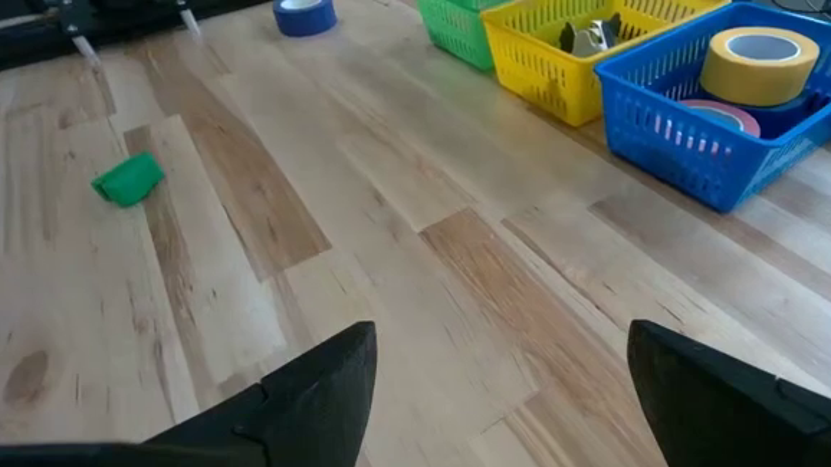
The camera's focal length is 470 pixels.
If this photo were printed on thin paper and viewed from the back against a light, which side would the yellow roll be on, right or left?
Answer: left
In a vertically flipped version of this photo, is the yellow basket located at column 551, row 76 on the right or left?
Answer: right
